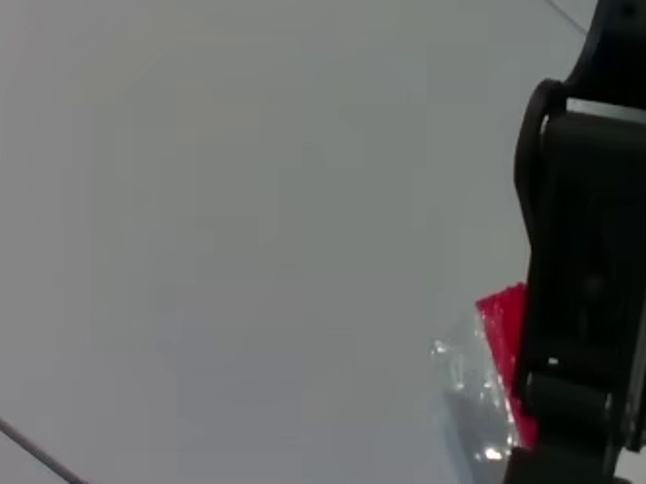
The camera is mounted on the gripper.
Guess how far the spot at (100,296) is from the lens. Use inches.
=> 17.7 in
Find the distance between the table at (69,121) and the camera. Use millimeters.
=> 465 mm
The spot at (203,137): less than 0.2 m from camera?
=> no
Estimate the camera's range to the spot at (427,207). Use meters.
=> 0.538 m
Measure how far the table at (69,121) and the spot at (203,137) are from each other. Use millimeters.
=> 58 mm
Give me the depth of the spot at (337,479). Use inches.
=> 18.9 in
